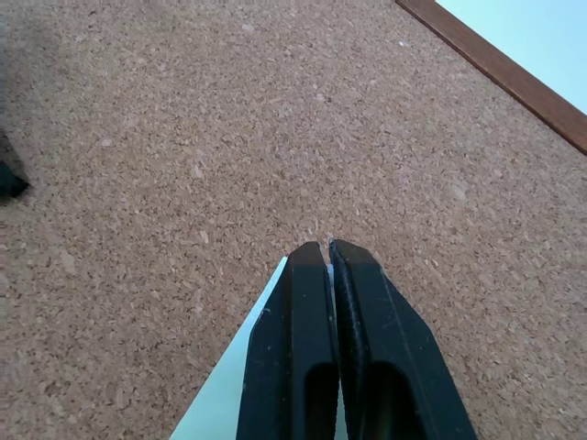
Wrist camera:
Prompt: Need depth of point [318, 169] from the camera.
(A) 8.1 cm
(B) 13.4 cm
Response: B

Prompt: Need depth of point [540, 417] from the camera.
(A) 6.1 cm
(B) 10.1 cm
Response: B

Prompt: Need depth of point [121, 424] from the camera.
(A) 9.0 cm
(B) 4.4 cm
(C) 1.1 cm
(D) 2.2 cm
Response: A

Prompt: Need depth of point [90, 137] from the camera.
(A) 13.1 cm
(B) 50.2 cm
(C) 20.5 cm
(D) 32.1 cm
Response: A

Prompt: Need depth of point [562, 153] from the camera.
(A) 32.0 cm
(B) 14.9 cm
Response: B

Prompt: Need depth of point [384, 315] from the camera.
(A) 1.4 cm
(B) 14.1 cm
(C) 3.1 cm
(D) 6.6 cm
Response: D

